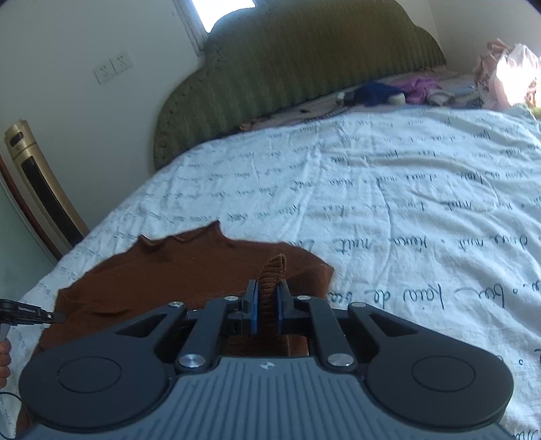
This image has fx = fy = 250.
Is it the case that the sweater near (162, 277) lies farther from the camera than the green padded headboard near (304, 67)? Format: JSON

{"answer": false}

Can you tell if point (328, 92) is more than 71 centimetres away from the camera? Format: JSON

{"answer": true}

